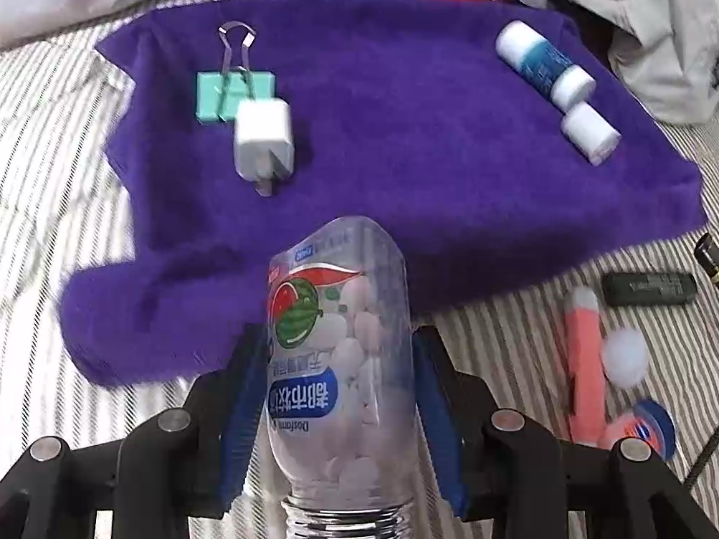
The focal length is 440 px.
(1) Does the teal binder clip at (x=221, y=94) appear somewhere other than right of the photo's centre?
Solution: yes
(2) Of left or right, which half of the picture contains the teal binder clip?
Solution: left
